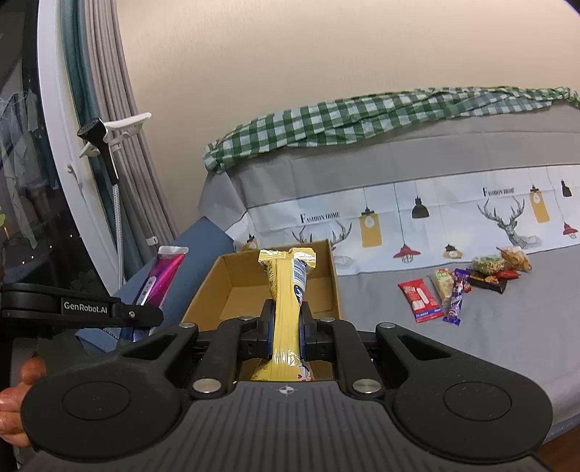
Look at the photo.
[request] Is pixel 151,72 or the yellow snack pack at 286,291 the nearer one?
[reply] The yellow snack pack at 286,291.
[request] how far the box at 221,261 from the yellow snack pack at 286,291
[reply] 22.4 inches.
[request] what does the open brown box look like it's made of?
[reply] cardboard
[request] I'd like the distance from the camera to the box at 221,261.
[reply] 26.5 inches.
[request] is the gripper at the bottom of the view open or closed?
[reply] closed around a yellow packet
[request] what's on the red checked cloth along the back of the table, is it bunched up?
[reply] the checked cloth is actually green and white, and it does look bunched up.
[request] Is pixel 189,236 nearer the camera than pixel 498,356 is?
[reply] No.
